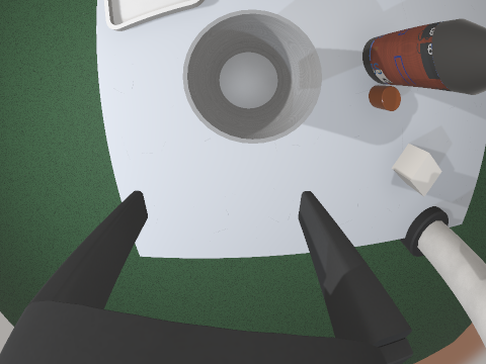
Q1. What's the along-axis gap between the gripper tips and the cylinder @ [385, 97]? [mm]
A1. 108 millimeters or so.

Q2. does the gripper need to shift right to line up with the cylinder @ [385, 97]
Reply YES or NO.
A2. YES

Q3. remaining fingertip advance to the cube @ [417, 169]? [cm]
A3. 9 centimeters in the pointing direction.

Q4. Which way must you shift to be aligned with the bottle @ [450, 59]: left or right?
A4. The answer is right.

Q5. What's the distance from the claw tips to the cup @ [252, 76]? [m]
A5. Something like 0.15 meters.

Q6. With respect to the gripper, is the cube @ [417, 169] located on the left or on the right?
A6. Pretty sure it's right.

